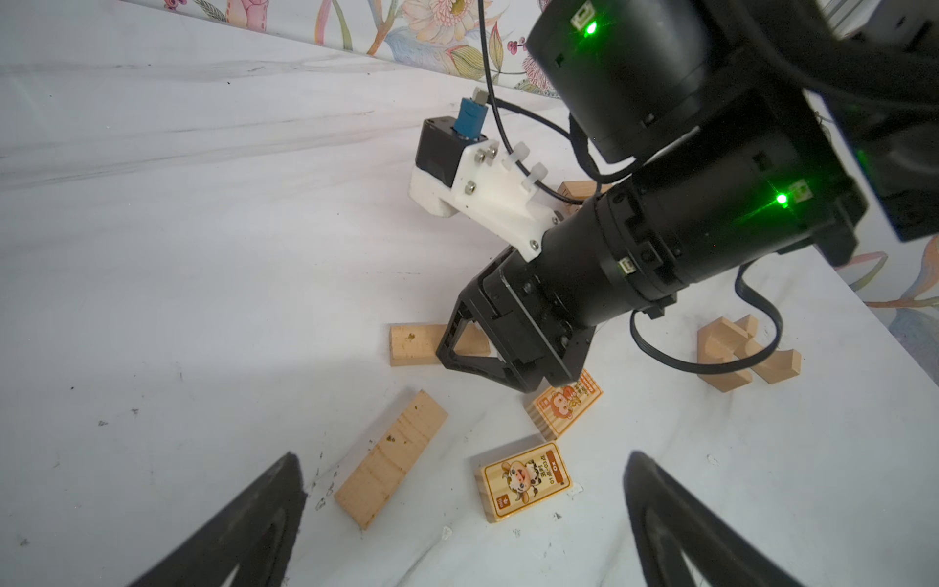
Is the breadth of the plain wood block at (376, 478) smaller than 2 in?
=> Yes.
